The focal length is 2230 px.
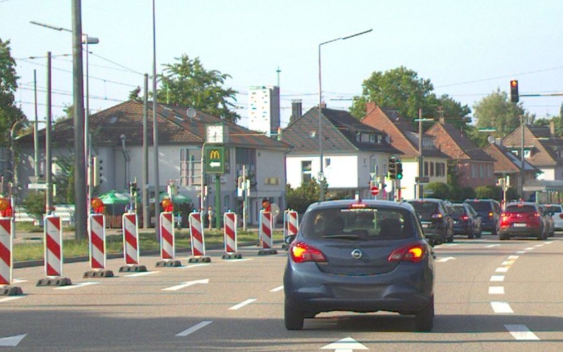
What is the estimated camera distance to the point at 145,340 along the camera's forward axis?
22799 millimetres

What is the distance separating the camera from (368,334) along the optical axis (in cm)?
2386

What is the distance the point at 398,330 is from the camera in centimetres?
2452

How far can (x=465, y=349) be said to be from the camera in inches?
858

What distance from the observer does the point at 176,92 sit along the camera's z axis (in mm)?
68522

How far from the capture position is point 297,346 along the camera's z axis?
2225 cm

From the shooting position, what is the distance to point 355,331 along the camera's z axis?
24.4 metres

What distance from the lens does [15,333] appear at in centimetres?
2408

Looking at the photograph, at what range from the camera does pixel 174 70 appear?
225 feet
